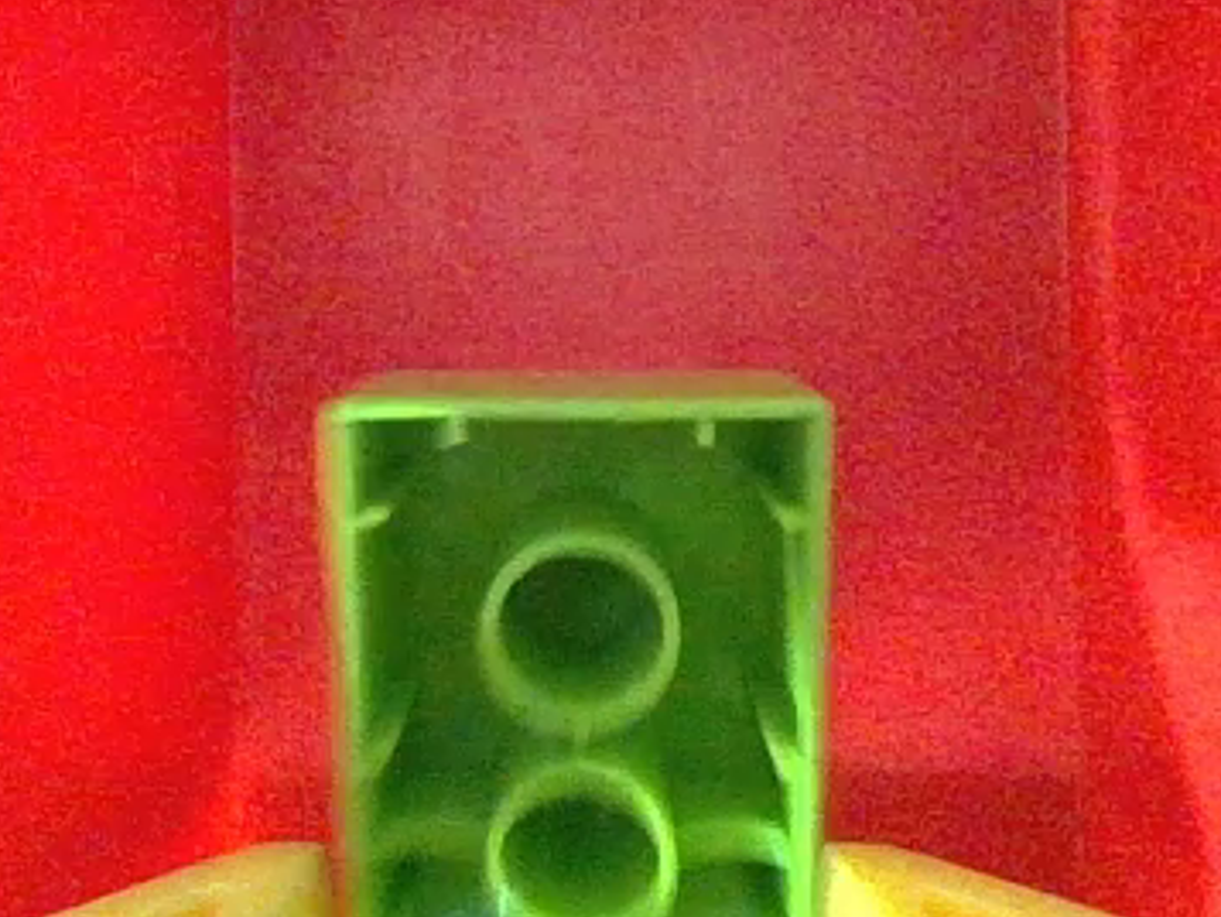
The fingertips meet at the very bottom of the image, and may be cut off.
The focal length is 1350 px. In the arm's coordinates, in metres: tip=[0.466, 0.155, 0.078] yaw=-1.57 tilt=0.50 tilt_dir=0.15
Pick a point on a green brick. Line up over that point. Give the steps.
Green brick: at (576, 562)
Spot straight below the gripper: (574, 913)
Gap right in the picture: about 0.000 m
Gap up in the picture: about 0.025 m
Picture right, in the arm's axes = (cos(yaw), sin(yaw)) = (cos(-1.57), sin(-1.57)) = (0.001, -1.000)
Picture up, in the arm's axes = (-sin(yaw), cos(yaw)) = (1.000, 0.001)
Move = gap right * picture right + gap up * picture up = 0.000 * (0.001, -1.000) + 0.025 * (1.000, 0.001) = (0.025, 0.000) m
Target = tip + move = (0.466, 0.155) + (0.025, 0.000) = (0.491, 0.155) m
Length of the move = sqrt(0.025^2 + 0.000^2) = 0.025 m
Already lined up (within 0.02 m)? 0.025 >= 0.02, so no
